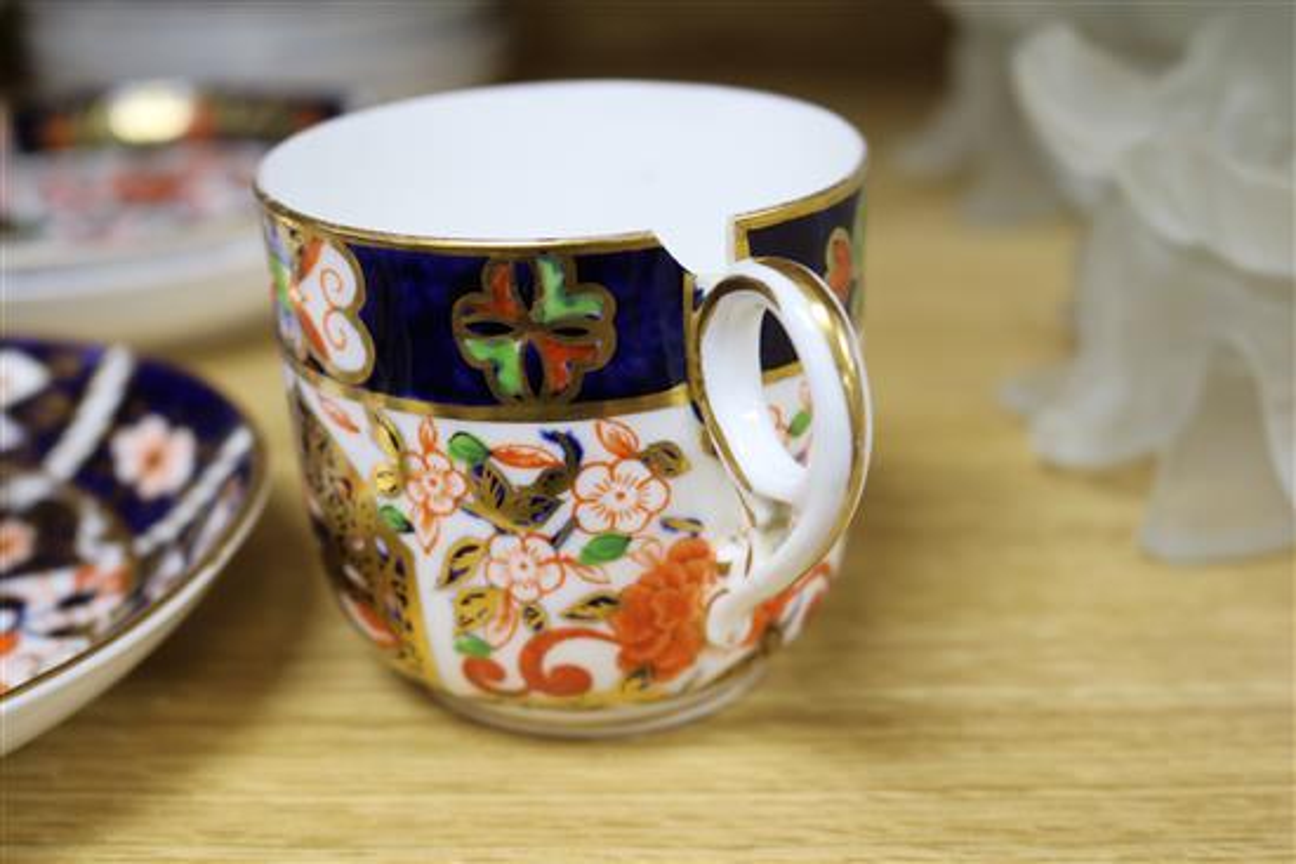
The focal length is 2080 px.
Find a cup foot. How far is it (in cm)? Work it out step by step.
Pixel: (609, 716)
Edges: (439, 702), (750, 688)
Apparent span = sqrt((750 - 439)^2 + (702 - 688)^2) = 311 px
Physical span: about 3.9 cm
Distance = focal length * physical span / apparent span = 2080 * 3.9 / 311 = 26.1 cm
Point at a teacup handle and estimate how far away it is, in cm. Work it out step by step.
Pixel: (755, 424)
Edges: (745, 632), (778, 260)
Apparent span = sqrt((778 - 745)^2 + (632 - 260)^2) = 373 px
Physical span: about 4.0 cm
Distance = focal length * physical span / apparent span = 2080 * 4.0 / 373 = 22.3 cm
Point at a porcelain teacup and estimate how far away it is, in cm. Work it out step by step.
Pixel: (573, 384)
Edges: (540, 88), (616, 733)
Apparent span = sqrt((616 - 540)^2 + (733 - 88)^2) = 649 px
Physical span: about 7.6 cm
Distance = focal length * physical span / apparent span = 2080 * 7.6 / 649 = 24.4 cm
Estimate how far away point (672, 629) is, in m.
0.246
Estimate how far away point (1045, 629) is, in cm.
28.8
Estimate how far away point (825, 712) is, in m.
0.268
